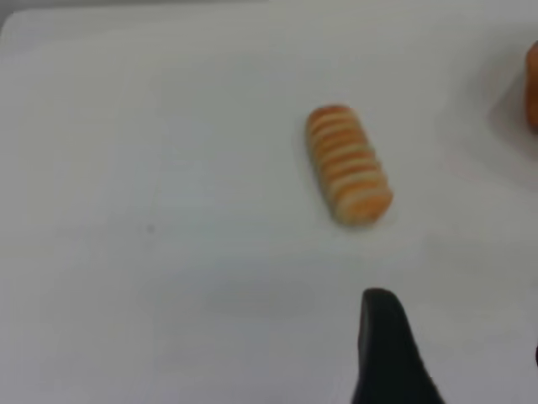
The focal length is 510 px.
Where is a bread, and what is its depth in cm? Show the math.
Pixel: (348, 164)
Edges: (317, 178), (375, 152)
Apparent span = sqrt((375 - 317)^2 + (178 - 152)^2) = 64 px
True span ≈ 6.4 cm
Depth = focal length * true span / apparent span = 510 * 6.4 / 64 = 51.0 cm
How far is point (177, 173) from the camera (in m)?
0.555
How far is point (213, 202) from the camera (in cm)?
53.7
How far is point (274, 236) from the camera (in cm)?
51.6
